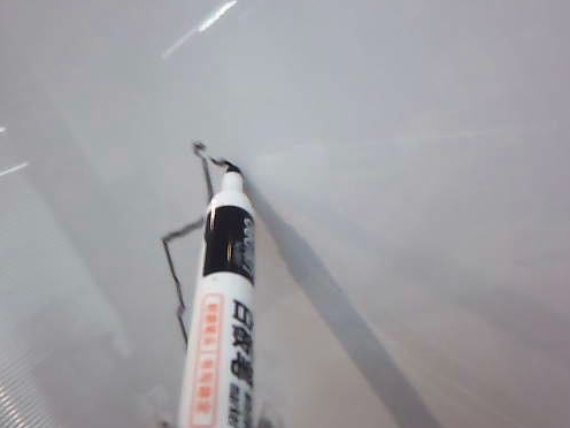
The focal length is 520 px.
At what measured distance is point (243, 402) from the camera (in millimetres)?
96

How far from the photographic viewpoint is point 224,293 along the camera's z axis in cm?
11.4

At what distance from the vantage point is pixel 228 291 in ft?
0.377

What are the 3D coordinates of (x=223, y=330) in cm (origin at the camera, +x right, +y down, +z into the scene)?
(-1.3, 2.4, 10.6)

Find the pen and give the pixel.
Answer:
(216, 339)

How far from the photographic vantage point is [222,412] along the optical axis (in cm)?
9.3

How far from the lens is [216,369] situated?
99 millimetres

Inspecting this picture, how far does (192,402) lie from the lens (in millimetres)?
94

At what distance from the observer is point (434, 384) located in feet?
0.571

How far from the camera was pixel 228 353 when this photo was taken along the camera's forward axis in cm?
10.2
